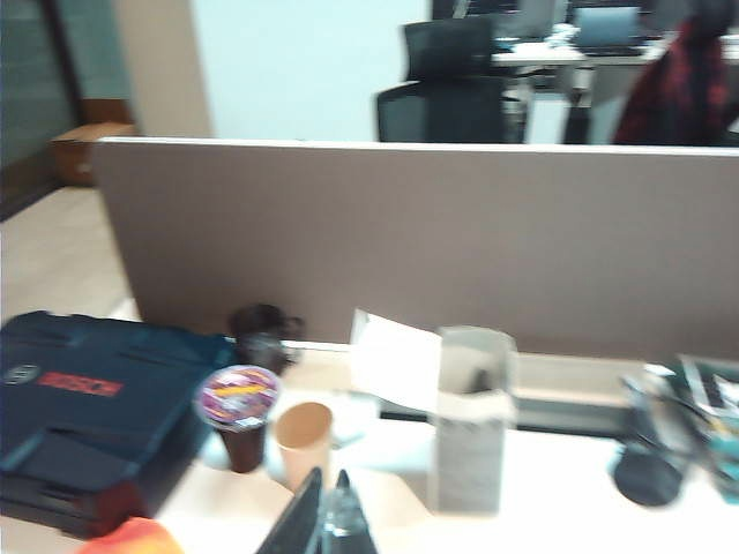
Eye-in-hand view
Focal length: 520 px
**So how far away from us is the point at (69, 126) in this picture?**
approx. 4126 mm

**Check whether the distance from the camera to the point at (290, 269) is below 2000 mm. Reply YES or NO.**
YES

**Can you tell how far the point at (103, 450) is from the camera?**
approx. 585 mm

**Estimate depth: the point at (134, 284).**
approx. 836 mm

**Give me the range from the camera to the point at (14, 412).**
approx. 641 mm

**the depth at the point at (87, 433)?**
approx. 609 mm

